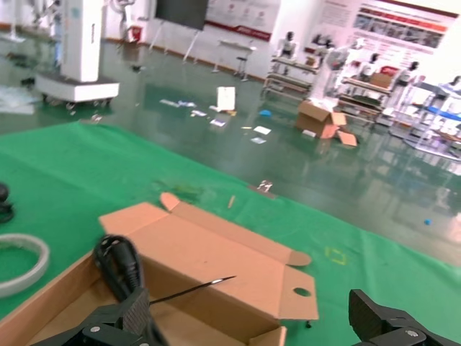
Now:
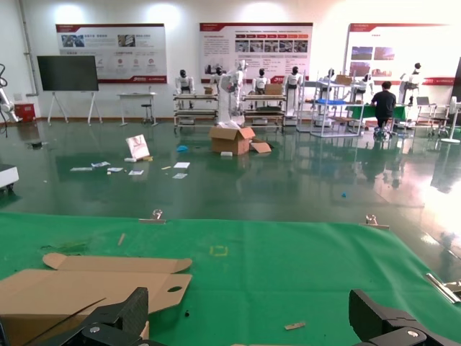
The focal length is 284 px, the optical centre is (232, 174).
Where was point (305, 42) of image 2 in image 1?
[440, 36]
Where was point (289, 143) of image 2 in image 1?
[374, 143]
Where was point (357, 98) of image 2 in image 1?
out of view
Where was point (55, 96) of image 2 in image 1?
[163, 25]
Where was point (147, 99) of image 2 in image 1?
[244, 53]
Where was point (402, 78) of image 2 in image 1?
out of view
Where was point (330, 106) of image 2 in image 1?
[439, 118]
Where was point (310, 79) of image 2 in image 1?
[426, 80]
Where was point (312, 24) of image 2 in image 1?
[456, 16]
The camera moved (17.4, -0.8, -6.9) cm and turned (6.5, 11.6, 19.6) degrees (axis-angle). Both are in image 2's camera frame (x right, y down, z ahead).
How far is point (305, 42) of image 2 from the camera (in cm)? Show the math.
In image 1: (440, 36)
Lens distortion: small
Without the rotation = (440, 36) rotated by (-6.5, -11.6, -19.6) degrees = (312, 41)
Shift in x = 312 − 305 = 7 px, too small to triangulate
Estimated depth ≈ 682.6 cm
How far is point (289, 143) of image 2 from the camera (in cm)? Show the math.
In image 1: (374, 143)
Lens distortion: small
Without the rotation = (374, 143) rotated by (-6.5, -11.6, -19.6) degrees = (296, 143)
Shift in x = 296 − 289 = 7 px, too small to triangulate
Estimated depth ≈ 548.6 cm
